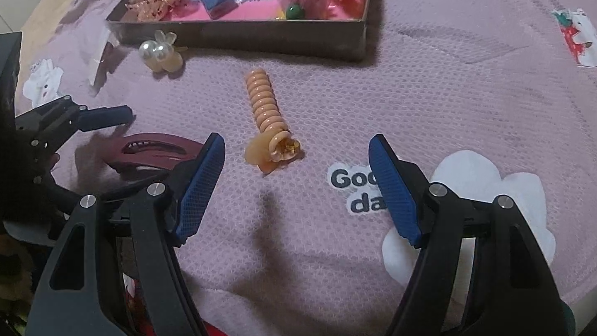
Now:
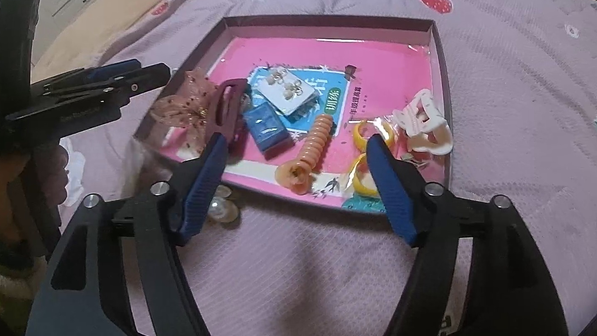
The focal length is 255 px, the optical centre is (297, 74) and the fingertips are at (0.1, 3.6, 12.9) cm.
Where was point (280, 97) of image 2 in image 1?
out of view
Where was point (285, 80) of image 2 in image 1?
out of view
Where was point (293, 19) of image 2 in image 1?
out of view
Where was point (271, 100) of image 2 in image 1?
out of view
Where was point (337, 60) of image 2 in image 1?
out of view
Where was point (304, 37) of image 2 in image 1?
out of view
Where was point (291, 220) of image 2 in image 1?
[229, 61]
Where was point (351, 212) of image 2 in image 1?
[279, 42]
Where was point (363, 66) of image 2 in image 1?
out of view
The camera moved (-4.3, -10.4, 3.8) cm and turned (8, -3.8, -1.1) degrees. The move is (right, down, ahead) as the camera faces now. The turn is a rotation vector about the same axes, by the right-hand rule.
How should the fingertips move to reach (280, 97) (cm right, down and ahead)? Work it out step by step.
In image 1: out of view, so can't triangulate
Depth: about 27.1 cm
Right of the camera = (x - centre x) * depth / focal length = (280 - 297) * 27.1 / 255 = -1.8 cm
Down from the camera = (y - centre y) * depth / focal length = (97 - 74) * 27.1 / 255 = 2.4 cm
From the fingertips = (right, down, depth) - fingertips = (-1.8, 2.4, 27.1) - (0.1, 3.6, 12.9) = (-1.9, -1.2, 14.2) cm
Would closing now pinch that exact spot? no
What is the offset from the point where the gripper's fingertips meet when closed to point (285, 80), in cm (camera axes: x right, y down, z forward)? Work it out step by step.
In image 1: out of view, so can't triangulate
Depth: about 28.5 cm
Right of the camera = (x - centre x) * depth / focal length = (285 - 297) * 28.5 / 255 = -1.3 cm
Down from the camera = (y - centre y) * depth / focal length = (80 - 74) * 28.5 / 255 = 0.7 cm
From the fingertips = (right, down, depth) - fingertips = (-1.3, 0.7, 28.5) - (0.1, 3.6, 12.9) = (-1.4, -2.9, 15.6) cm
Would closing now pinch that exact spot? no
